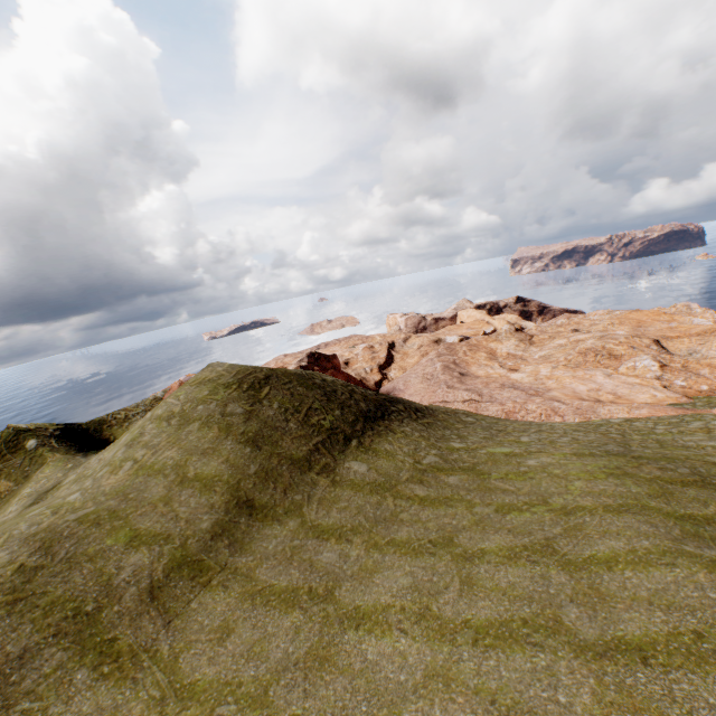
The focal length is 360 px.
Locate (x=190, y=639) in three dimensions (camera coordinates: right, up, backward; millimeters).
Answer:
(-4595, -7730, -9836)

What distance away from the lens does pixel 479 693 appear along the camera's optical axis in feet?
21.7

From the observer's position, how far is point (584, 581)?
9117mm

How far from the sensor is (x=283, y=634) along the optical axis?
9453mm

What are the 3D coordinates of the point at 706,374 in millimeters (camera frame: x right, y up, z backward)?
(31910, -1485, -32781)

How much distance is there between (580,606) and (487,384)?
31550 millimetres

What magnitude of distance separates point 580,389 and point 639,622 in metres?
30.1

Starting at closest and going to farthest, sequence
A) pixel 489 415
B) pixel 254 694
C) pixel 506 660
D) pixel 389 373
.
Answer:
1. pixel 506 660
2. pixel 254 694
3. pixel 489 415
4. pixel 389 373

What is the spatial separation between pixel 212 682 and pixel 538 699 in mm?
7168

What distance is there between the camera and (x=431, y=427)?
23859 millimetres

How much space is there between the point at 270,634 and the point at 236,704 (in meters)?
1.76

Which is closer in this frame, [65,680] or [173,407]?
[65,680]

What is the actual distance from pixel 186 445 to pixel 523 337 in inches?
2047

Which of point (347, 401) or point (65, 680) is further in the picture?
point (347, 401)

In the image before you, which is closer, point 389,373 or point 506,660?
point 506,660

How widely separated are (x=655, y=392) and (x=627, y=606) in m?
30.3

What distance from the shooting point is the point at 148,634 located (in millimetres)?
10109

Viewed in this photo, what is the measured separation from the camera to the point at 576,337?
49.9 meters

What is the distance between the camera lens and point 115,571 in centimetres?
1181

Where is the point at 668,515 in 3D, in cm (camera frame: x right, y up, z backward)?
(982, -497, -1133)

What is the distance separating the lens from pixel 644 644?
6801 millimetres

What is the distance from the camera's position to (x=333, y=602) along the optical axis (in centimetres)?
1035

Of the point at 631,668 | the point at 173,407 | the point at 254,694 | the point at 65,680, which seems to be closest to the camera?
the point at 631,668
